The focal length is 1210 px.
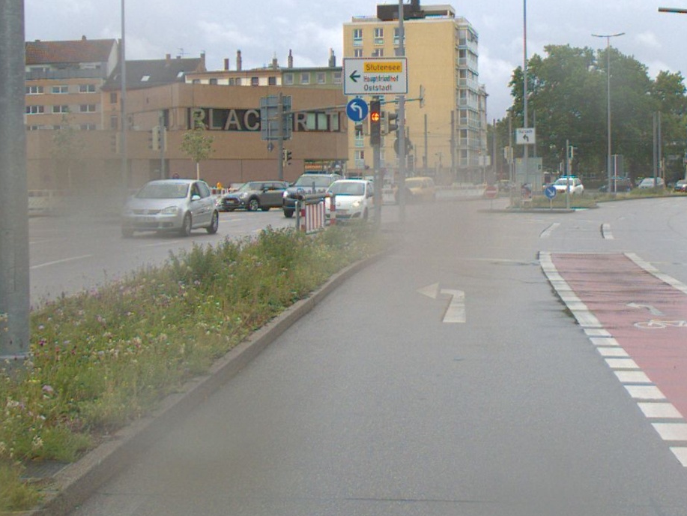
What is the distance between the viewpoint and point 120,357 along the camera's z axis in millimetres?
8176

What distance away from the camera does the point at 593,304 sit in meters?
14.9

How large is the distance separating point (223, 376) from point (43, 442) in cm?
343

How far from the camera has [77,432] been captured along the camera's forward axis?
7006mm

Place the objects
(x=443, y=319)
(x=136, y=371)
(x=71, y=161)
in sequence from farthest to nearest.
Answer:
(x=71, y=161), (x=443, y=319), (x=136, y=371)

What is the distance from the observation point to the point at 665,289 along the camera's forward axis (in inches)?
680

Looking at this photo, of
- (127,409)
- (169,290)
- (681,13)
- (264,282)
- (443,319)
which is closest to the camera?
(127,409)

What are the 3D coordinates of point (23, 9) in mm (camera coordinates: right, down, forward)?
(-2117, -1572, 8088)

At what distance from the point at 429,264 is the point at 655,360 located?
11.3 metres

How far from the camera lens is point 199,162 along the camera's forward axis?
7168 cm

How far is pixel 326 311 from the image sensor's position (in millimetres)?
13966

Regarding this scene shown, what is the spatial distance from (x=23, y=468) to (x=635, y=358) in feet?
20.6

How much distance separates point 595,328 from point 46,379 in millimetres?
6768

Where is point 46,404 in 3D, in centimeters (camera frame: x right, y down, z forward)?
(-171, 80, 717)

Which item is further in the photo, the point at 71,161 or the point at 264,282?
the point at 71,161

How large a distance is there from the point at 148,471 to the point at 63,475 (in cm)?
68

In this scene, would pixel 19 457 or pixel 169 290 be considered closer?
pixel 19 457

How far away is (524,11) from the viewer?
58823 mm

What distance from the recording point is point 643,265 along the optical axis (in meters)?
22.0

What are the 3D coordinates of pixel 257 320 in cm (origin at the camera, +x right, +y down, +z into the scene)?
(-84, 58, 1195)

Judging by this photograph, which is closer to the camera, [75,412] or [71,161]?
[75,412]

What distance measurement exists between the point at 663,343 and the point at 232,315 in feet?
13.6

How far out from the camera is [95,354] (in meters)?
8.73
